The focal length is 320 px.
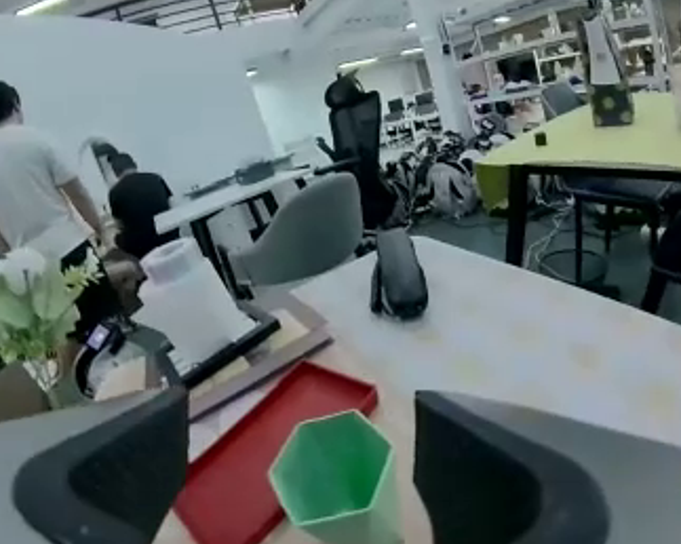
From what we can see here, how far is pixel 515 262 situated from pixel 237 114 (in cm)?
277.2

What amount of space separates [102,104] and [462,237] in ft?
9.53

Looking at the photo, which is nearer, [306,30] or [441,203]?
[441,203]

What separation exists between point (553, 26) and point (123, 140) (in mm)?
3716

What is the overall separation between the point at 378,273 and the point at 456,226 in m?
1.85

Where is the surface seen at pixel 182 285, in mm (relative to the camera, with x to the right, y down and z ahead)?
(-172, 18, 323)

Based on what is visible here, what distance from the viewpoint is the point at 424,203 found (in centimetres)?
252.6

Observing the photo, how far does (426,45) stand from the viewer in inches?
109.65

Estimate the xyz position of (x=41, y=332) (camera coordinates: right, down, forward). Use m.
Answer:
(-0.300, 0.071, 0.244)

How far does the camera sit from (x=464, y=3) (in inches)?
121.21

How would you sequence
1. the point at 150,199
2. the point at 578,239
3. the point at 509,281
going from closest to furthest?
the point at 509,281 → the point at 578,239 → the point at 150,199

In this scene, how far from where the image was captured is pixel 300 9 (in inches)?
150.19

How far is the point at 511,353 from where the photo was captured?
29.7 cm

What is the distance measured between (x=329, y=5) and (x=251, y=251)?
172.73 inches

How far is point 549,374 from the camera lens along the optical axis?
0.852ft

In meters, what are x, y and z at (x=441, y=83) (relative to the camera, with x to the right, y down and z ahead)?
(1.091, -1.911, 2.905)

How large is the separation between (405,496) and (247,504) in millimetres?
124

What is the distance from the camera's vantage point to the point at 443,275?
0.46 metres

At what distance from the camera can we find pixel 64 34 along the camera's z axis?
1.54m

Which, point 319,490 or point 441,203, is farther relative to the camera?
point 441,203

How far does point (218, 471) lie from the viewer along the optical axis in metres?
0.26

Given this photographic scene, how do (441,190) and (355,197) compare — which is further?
(441,190)

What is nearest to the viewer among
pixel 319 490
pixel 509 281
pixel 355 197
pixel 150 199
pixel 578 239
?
pixel 319 490
